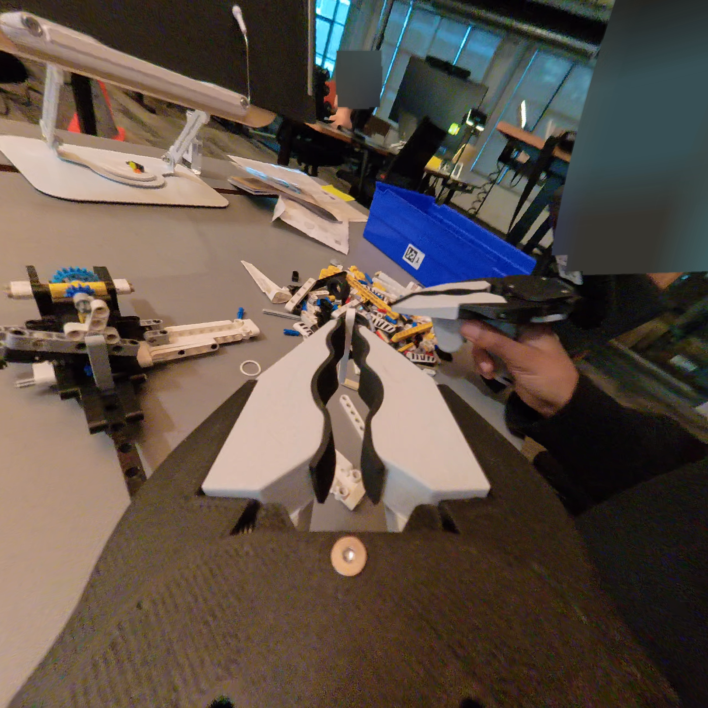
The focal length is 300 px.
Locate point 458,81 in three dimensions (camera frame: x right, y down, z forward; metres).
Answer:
(1.696, -4.433, 4.836)

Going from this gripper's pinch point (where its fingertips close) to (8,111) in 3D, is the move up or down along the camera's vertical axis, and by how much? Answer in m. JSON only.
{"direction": "up", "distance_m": 1.587}

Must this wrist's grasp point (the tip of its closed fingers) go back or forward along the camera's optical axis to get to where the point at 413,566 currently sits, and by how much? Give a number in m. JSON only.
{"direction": "back", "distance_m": 0.104}

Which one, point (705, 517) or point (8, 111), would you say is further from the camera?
point (8, 111)

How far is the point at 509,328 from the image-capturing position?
10.96 inches

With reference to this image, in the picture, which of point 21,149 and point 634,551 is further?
point 21,149

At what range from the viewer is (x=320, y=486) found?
0.245 feet

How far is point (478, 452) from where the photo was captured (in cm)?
7.2

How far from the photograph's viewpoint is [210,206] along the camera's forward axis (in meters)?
0.45

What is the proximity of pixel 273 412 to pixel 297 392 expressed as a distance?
1.0 centimetres

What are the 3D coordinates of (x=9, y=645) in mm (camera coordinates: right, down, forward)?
(-128, 108, 110)

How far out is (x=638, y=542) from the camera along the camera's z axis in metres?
0.18

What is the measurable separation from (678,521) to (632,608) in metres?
0.06

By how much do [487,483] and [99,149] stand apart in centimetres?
64.4

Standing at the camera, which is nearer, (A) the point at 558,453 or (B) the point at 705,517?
(B) the point at 705,517

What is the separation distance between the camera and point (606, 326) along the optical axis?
202.3cm

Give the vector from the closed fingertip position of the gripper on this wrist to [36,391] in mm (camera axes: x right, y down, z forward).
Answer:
(-188, 37, 23)

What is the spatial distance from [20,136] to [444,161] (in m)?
4.59

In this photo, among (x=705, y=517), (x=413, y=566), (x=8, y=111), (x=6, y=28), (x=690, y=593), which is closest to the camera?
(x=413, y=566)

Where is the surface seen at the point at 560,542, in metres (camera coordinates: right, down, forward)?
(0.039, 0.035, 0.056)

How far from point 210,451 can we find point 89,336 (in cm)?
14.5

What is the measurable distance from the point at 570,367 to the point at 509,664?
0.997 ft

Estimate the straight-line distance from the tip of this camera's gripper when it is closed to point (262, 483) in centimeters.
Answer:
9.9

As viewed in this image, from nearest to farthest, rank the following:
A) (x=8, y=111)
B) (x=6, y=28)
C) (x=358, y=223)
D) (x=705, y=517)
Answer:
(x=705, y=517) → (x=6, y=28) → (x=358, y=223) → (x=8, y=111)

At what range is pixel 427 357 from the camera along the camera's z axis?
1.167ft

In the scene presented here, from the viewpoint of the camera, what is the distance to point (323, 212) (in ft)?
1.89

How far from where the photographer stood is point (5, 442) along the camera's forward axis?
6.03 inches
